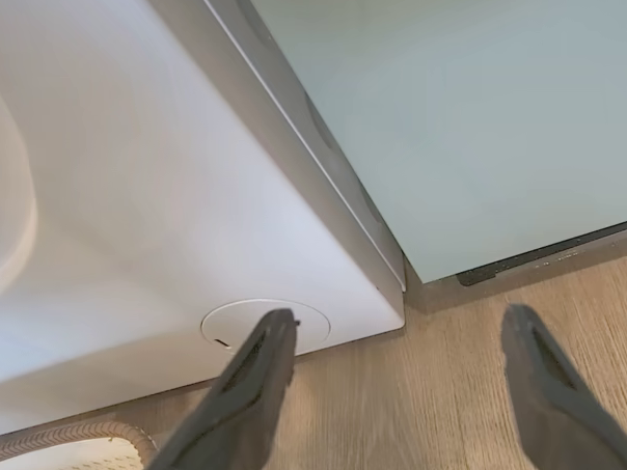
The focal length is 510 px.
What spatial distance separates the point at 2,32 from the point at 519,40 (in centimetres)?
24.0

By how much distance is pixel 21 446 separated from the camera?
0.435 meters

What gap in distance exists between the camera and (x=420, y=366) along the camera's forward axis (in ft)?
1.528

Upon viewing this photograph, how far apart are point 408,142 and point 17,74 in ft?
0.653

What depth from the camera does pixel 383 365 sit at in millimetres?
487

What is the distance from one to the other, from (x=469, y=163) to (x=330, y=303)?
0.181 meters

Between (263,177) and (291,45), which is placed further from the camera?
(263,177)

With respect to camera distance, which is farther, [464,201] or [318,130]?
[464,201]

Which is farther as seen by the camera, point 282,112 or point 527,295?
point 527,295

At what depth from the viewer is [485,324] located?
1.506 ft

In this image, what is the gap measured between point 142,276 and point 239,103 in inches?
6.97

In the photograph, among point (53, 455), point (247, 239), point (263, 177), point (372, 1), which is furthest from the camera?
point (53, 455)

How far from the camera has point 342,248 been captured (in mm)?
371

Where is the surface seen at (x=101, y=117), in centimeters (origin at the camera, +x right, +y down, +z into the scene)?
(-10.7, -6.0, 27.7)

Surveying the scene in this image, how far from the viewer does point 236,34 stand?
252 mm

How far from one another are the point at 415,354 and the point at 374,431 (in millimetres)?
80

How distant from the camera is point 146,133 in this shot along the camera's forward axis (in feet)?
0.936

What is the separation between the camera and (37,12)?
0.766 ft

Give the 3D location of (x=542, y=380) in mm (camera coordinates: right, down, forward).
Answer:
(35, 22, 72)

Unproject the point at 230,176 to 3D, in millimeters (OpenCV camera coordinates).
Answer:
(-48, -34, 311)

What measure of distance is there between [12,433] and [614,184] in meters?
0.742

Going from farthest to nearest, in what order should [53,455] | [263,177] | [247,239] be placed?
1. [53,455]
2. [247,239]
3. [263,177]

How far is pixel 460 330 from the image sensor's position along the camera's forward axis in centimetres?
46.7
